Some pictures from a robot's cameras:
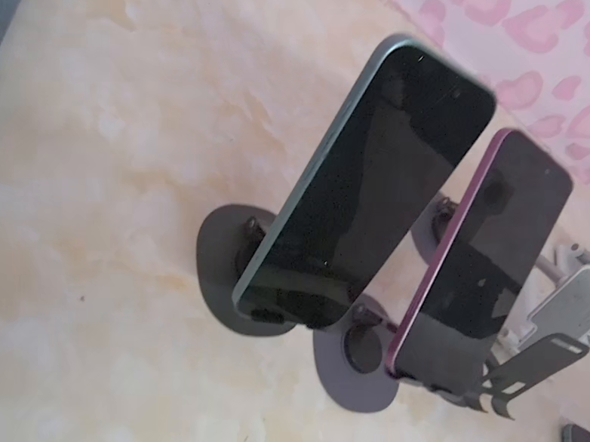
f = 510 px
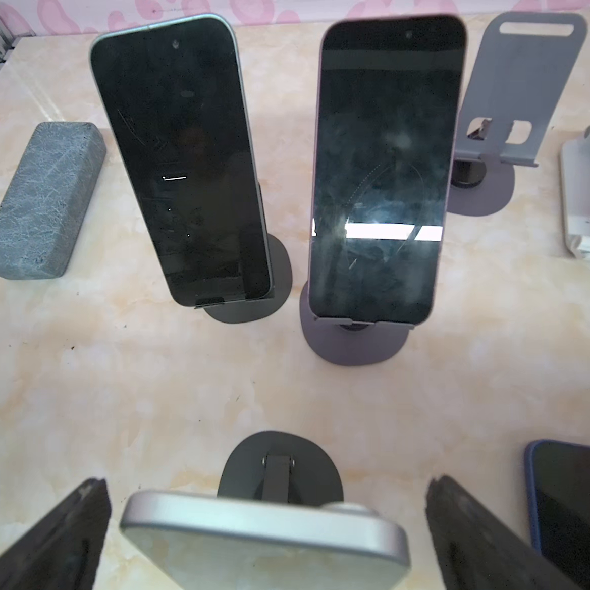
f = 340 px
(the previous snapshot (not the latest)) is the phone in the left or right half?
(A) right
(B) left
(A) right
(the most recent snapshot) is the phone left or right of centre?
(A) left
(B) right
(A) left
